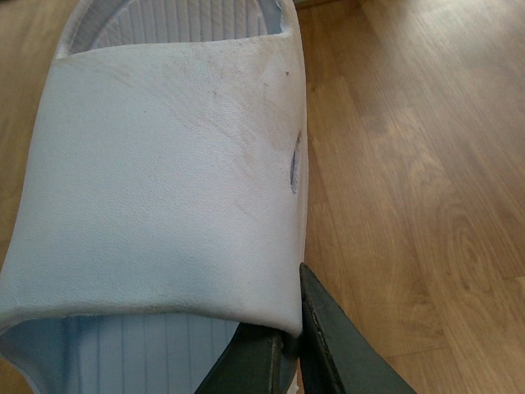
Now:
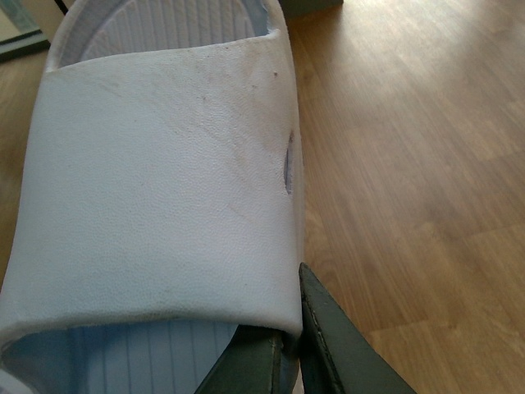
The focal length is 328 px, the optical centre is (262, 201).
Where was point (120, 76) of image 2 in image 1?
moved
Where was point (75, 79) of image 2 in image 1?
moved
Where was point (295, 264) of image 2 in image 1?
on the gripper
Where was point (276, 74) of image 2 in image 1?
moved
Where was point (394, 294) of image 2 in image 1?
[399, 280]
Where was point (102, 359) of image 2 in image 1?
moved
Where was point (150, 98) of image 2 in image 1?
moved
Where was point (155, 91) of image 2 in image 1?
moved
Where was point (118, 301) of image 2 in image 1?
moved
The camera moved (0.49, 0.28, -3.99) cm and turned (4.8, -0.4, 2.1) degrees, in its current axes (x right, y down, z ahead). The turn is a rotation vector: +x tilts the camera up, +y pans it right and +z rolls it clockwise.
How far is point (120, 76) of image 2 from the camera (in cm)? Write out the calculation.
In image 1: it moved, so can't triangulate
Depth ≈ 8.2 cm
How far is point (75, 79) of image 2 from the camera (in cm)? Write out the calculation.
In image 1: it moved, so can't triangulate
Depth ≈ 8.6 cm
